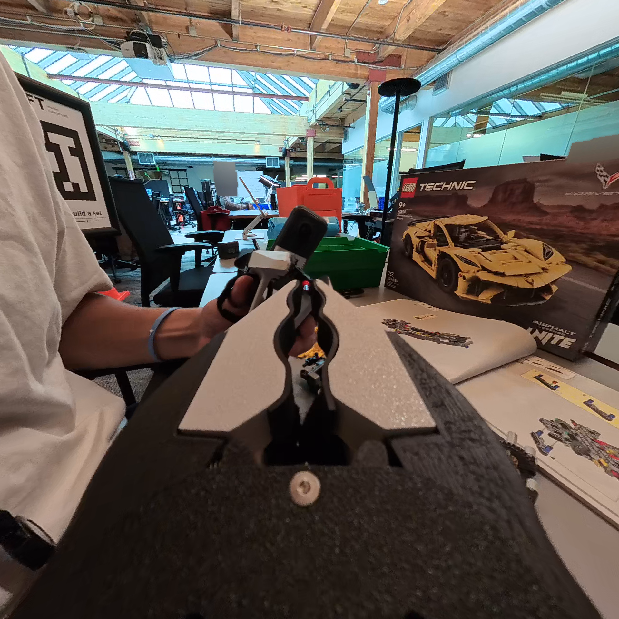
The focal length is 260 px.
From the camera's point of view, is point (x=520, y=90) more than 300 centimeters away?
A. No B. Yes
B.

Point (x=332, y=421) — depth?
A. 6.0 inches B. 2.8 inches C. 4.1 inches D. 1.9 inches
B.

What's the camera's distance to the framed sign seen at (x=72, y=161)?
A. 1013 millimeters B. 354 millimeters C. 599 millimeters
C.

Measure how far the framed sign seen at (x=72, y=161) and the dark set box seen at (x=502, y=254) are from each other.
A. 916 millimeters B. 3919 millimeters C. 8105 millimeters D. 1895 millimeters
A.

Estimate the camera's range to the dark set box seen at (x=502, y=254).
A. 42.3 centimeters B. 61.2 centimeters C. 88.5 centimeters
A.

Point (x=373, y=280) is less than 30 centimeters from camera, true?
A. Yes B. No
B.

